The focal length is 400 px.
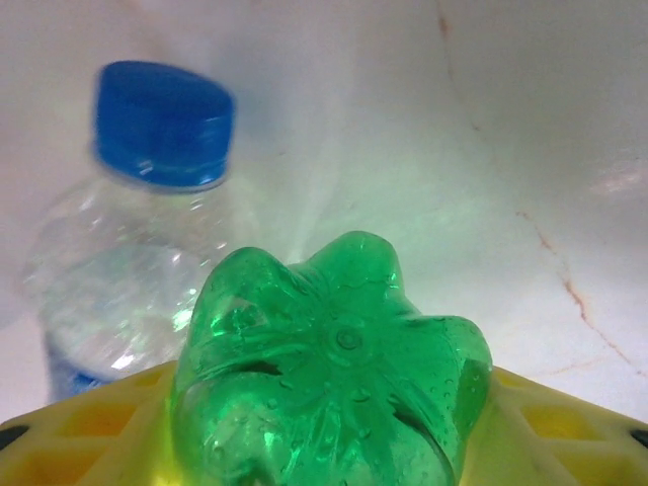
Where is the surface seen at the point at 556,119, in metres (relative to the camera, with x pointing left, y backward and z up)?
(-0.048, -0.081, 0.025)

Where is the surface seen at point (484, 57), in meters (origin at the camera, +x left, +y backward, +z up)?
(-0.033, -0.080, 0.038)

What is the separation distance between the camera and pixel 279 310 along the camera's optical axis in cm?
7.6

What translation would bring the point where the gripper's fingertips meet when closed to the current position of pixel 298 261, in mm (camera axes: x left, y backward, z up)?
(9, -34, 28)

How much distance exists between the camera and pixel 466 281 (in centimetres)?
10.9

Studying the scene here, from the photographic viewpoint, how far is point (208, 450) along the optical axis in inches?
2.62

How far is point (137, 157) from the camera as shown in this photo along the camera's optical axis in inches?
3.12

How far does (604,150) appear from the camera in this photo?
0.081m

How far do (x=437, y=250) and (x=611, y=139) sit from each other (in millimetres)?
45

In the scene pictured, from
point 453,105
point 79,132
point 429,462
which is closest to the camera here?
point 429,462

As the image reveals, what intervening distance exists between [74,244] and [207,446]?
5.44 inches

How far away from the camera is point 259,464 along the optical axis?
0.214 ft

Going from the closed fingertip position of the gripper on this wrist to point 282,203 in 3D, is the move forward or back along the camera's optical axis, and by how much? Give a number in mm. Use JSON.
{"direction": "forward", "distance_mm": 24}

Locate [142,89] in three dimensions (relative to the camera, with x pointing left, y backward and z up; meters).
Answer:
(0.035, -0.077, 0.030)

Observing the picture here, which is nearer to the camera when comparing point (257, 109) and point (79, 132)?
point (257, 109)

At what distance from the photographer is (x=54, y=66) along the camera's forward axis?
12.1 cm

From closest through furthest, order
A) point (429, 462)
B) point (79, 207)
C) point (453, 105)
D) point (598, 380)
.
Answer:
1. point (429, 462)
2. point (453, 105)
3. point (598, 380)
4. point (79, 207)

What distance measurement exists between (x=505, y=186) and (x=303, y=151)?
51mm

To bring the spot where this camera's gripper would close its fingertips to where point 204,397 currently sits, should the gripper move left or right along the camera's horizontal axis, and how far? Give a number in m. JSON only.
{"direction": "left", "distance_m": 0.022}

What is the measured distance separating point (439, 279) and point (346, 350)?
49 millimetres

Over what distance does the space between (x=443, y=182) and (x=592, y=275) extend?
0.043 m

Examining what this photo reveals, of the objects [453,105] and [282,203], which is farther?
[282,203]

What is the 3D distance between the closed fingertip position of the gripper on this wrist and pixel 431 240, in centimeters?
4.6

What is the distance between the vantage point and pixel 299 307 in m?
0.077

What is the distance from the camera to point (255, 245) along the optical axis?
0.429 feet

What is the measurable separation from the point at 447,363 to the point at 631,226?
0.054 meters

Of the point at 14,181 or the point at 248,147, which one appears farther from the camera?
the point at 14,181
